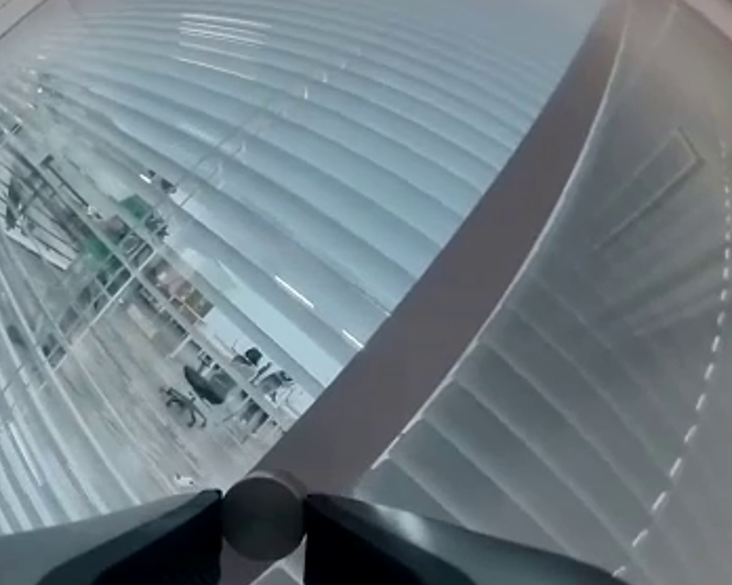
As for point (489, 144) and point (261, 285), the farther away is point (489, 144).
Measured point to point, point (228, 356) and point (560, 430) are 17.8 cm apart.
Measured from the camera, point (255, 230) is 18.8 cm away.
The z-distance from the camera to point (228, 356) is 15.6 cm.
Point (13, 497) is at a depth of 10.1 cm.
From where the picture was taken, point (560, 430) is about 15.1 cm away.
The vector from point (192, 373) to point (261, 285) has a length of 6.4 cm.
